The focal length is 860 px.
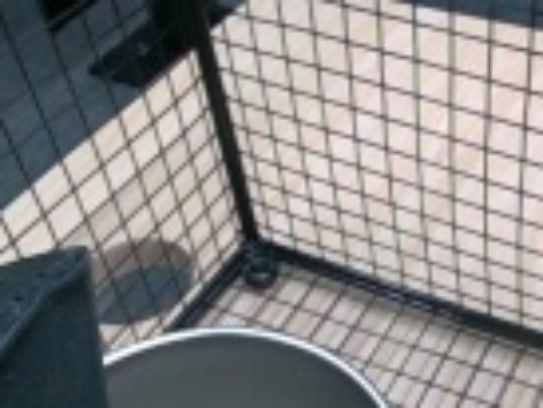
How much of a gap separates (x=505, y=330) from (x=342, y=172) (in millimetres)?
126

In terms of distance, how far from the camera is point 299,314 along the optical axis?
0.35 m

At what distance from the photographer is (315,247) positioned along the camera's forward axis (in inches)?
14.81

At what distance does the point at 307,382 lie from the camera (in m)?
0.19

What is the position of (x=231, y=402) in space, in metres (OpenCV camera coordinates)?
(-0.008, 0.045, 0.200)

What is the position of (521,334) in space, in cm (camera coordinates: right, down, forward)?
(9.4, 5.0, 31.4)

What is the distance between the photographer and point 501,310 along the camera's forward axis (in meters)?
0.33

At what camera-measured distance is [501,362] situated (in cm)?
31.2

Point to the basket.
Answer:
(485,144)

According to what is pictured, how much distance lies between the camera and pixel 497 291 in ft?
1.11

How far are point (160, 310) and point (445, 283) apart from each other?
4.56 inches

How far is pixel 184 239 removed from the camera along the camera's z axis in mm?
391

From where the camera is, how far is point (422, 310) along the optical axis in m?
0.34

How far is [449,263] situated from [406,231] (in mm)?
24
